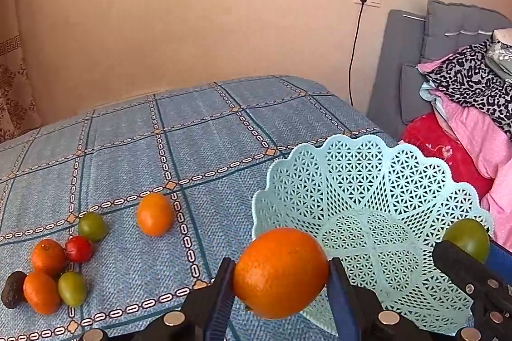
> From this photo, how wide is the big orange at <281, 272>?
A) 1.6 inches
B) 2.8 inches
A) 1.6 inches
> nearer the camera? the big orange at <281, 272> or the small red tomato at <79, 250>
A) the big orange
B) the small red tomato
A) the big orange
